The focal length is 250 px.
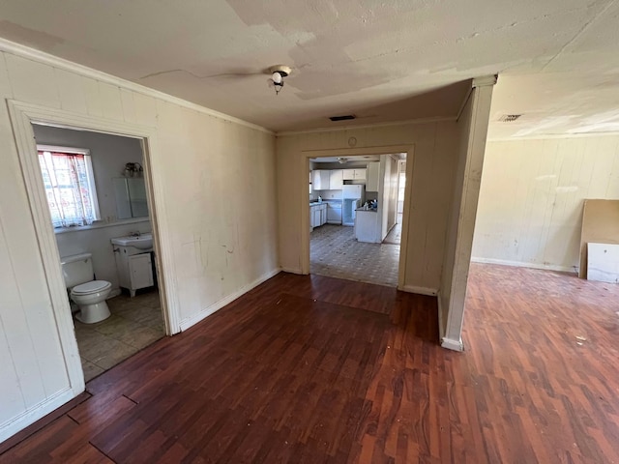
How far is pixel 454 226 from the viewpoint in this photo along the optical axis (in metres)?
2.46

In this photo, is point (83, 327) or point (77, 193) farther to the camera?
point (77, 193)

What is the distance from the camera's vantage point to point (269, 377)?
204 centimetres

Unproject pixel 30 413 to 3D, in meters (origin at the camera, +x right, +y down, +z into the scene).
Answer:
(-1.80, 1.17, 1.64)

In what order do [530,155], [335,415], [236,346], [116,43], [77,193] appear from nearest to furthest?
[116,43] < [335,415] < [236,346] < [77,193] < [530,155]

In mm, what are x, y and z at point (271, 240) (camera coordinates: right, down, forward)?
(-617, 133, 4109)

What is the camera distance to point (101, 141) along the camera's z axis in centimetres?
335

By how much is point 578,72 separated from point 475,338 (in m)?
2.34

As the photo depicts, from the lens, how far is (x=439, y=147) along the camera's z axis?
3.13 m

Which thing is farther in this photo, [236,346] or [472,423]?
[236,346]

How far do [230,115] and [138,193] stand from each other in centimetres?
195

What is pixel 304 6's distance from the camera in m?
1.14

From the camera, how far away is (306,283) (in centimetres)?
391

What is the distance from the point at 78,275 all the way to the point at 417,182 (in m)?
4.37

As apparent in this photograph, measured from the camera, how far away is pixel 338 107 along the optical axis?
2.67 metres

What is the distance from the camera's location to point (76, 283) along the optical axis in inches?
120

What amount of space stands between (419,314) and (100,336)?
3419mm

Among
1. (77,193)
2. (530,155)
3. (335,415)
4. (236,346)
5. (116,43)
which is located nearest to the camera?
(116,43)

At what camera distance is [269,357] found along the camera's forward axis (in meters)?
2.27

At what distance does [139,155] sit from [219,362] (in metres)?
3.20

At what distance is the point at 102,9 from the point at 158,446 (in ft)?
7.53

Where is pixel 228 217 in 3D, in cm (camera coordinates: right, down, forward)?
(-100, -19, 316)

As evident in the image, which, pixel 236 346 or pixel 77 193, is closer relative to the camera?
pixel 236 346
